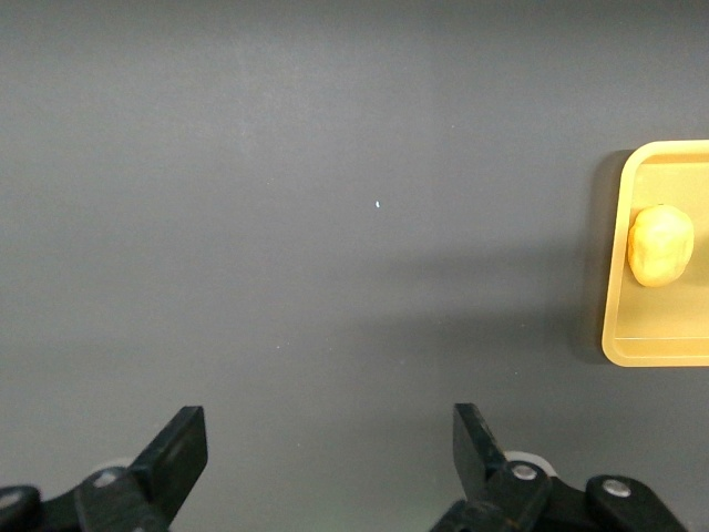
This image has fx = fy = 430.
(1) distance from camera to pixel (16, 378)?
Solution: Around 22.4 inches
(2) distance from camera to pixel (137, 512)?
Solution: Around 3.4 inches
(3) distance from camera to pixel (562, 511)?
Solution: Around 3.9 inches
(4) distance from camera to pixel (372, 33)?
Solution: Around 18.2 inches
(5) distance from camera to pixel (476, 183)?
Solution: Around 19.6 inches
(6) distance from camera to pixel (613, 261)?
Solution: Around 19.2 inches
